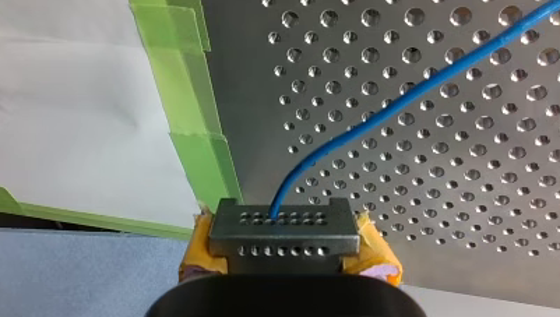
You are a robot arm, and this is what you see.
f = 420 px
Give me the depth of the spot at (394, 228). A rough figure will do. Say it as you would aloud.
Thirty-two centimetres.
Give me the depth of the spot at (317, 119). A rough figure will do. Say it as you would aloud.
Twenty-six centimetres.
Give me the depth of the spot at (416, 201). A rough figure will do. Say it as you would aloud.
Twenty-nine centimetres.
